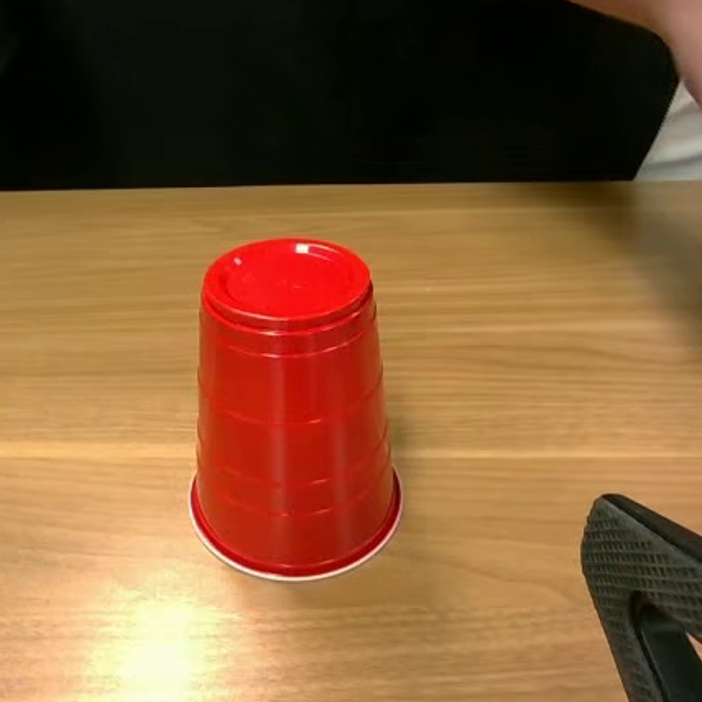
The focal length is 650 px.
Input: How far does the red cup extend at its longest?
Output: around 13.5 cm
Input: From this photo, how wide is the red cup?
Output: around 6.9 cm
